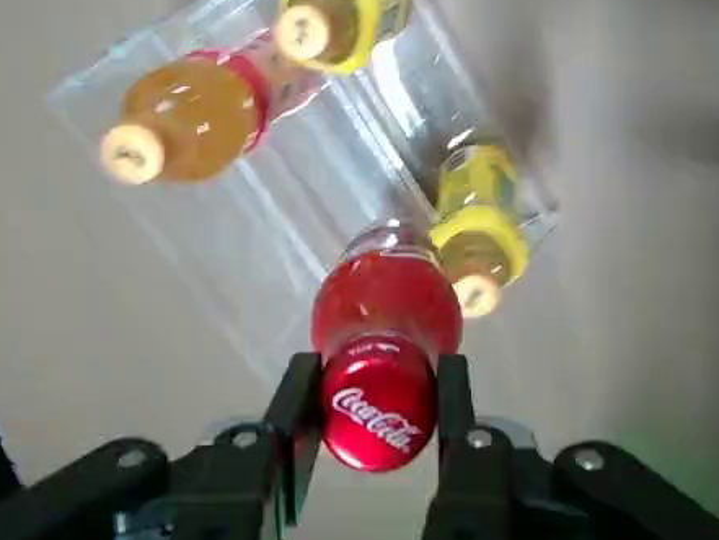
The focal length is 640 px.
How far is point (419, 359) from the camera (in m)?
0.140
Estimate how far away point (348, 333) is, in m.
0.155
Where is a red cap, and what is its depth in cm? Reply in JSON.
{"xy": [375, 402], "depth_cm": 13.3}
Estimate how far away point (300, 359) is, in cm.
14.1
